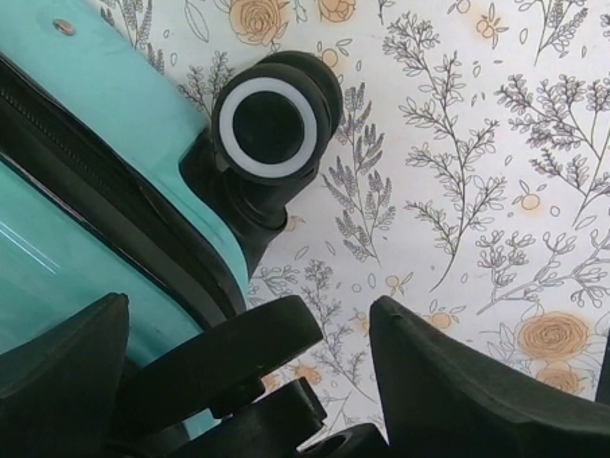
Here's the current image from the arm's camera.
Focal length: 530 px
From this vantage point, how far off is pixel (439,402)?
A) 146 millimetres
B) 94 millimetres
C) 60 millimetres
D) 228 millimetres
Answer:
B) 94 millimetres
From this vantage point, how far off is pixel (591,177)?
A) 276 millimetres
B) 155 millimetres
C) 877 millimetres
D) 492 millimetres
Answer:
A) 276 millimetres
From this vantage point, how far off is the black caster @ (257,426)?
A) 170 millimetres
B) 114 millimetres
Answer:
B) 114 millimetres
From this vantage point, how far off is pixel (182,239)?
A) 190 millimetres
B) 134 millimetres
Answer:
A) 190 millimetres
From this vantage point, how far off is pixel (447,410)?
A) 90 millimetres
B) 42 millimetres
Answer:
A) 90 millimetres
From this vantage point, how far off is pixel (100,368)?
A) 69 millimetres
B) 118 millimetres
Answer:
B) 118 millimetres
